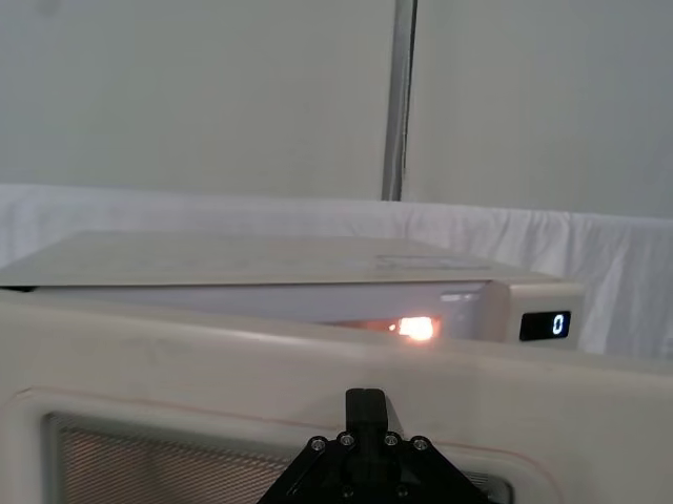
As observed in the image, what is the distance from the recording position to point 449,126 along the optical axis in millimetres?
921

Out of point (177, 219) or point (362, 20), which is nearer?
point (177, 219)

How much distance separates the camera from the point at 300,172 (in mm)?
853

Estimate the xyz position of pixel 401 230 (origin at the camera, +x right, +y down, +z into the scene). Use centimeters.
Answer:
(9.8, -3.6, 66.3)

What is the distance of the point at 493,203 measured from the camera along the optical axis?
977 millimetres

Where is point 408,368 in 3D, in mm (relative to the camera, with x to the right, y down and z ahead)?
(29, 48, 174)

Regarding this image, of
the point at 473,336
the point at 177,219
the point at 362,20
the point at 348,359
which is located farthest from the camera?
the point at 362,20

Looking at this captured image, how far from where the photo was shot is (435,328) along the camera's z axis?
0.291 metres

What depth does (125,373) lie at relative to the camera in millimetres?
179

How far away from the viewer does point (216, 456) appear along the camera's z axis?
7.05 inches

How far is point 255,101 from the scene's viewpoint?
800mm

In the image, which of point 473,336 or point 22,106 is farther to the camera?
point 22,106

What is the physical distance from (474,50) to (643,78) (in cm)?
45.5

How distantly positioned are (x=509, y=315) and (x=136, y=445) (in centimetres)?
26.4

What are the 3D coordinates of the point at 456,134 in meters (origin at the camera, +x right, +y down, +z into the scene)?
(0.262, -0.265, 0.929)

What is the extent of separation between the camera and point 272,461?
17.7cm

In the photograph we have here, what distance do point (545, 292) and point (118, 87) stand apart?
749mm

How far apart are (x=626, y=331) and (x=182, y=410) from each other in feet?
3.291

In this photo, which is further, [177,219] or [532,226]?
[532,226]

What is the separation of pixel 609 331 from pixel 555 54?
2.073 ft

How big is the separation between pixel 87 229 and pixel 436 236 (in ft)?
1.658

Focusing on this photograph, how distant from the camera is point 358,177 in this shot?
35.13 inches

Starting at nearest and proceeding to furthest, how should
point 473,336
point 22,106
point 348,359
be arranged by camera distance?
1. point 348,359
2. point 473,336
3. point 22,106
